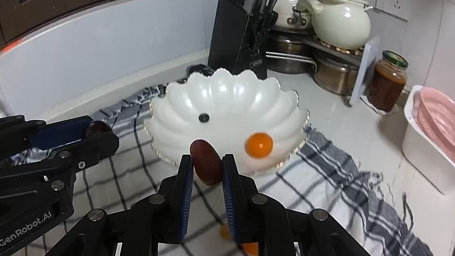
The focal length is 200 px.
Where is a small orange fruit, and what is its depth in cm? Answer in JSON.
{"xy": [259, 144], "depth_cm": 31.1}
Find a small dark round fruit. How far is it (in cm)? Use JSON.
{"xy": [206, 160], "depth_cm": 11.7}
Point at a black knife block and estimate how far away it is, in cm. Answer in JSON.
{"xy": [232, 47], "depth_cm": 45.9}
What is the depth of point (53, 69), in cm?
37.4
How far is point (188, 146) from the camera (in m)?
0.360
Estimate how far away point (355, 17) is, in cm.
32.6
